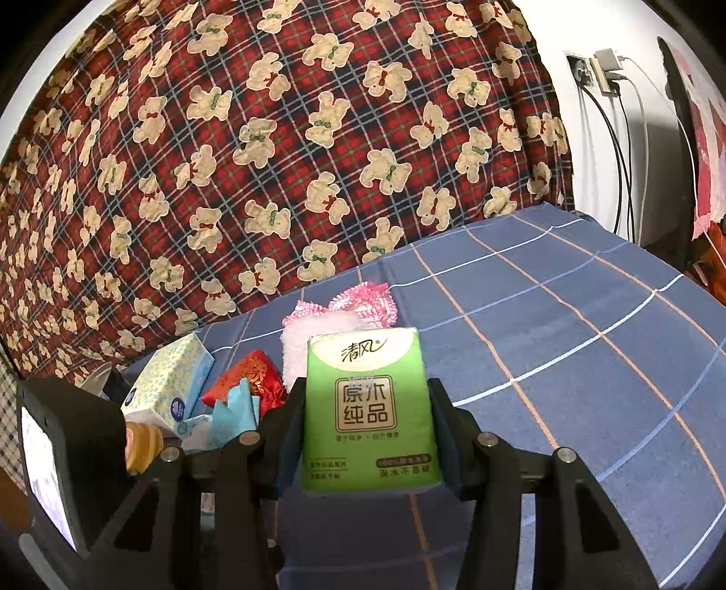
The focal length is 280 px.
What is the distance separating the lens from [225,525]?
0.142 feet

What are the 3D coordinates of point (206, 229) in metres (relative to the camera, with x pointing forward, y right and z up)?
(0.358, -0.241, 0.125)

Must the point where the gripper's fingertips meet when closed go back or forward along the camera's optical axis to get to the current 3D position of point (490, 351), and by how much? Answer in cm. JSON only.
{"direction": "forward", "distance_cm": 7.2}

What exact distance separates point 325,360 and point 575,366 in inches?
6.80

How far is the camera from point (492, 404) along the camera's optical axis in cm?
16.4

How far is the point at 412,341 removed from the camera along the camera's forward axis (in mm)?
116

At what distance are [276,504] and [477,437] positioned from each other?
0.151 m

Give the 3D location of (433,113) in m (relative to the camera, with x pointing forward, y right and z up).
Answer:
(0.318, 0.096, 0.286)

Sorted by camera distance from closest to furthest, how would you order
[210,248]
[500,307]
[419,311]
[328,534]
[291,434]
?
[291,434] → [328,534] → [500,307] → [419,311] → [210,248]

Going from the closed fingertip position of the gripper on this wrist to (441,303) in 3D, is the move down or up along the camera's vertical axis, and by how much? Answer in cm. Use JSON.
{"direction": "up", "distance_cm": 4.6}

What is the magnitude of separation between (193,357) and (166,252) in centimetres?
19.6

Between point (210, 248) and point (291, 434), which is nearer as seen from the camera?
point (291, 434)

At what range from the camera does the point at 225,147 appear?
302 mm

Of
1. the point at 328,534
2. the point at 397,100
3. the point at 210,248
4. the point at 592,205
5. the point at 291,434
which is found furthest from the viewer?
the point at 592,205

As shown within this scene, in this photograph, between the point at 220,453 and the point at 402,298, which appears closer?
the point at 220,453

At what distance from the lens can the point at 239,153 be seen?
31.2 centimetres

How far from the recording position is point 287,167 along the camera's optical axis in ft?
1.132

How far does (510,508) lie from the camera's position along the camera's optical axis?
47 millimetres

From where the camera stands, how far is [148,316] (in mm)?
405

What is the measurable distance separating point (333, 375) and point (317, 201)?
0.334 metres

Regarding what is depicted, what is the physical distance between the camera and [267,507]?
14.8cm

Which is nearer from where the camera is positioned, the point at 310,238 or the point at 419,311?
the point at 419,311

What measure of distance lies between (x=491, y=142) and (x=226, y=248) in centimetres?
44.7

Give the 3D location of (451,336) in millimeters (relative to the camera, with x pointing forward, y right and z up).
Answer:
(233, 73, -20)

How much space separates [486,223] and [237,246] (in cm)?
39.1

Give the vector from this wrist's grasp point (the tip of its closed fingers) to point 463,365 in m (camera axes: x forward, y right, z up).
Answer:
(0.072, 0.073, -0.003)

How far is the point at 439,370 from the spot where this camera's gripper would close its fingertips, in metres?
0.095
